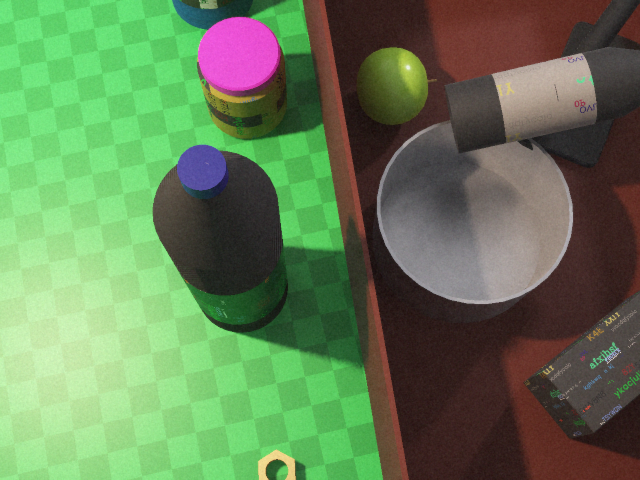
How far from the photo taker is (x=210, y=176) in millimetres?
519

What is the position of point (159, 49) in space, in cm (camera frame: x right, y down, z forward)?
(-16.7, -19.9, 89.1)

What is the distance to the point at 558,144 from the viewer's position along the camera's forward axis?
33.52 inches

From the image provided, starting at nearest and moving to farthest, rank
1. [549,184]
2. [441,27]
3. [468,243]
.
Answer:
[549,184]
[468,243]
[441,27]

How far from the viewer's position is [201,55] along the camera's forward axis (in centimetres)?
77.0

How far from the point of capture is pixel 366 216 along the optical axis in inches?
32.94

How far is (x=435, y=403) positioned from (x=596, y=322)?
17.3 cm

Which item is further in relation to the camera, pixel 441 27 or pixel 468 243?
pixel 441 27

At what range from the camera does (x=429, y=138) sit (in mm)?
780

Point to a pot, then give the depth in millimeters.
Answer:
(476, 215), 834 millimeters

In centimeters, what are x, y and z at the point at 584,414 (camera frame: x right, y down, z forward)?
(22.0, 14.5, 71.1)

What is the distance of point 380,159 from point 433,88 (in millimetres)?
96

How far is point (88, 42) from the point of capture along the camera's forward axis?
89.3cm

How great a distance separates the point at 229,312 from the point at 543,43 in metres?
0.444

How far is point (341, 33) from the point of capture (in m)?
0.895

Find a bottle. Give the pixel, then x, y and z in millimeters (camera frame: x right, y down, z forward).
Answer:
[224, 236], at (-63, -2, 562)

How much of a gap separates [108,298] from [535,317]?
406 mm

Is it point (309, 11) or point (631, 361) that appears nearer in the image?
point (631, 361)

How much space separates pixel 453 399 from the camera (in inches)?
30.95
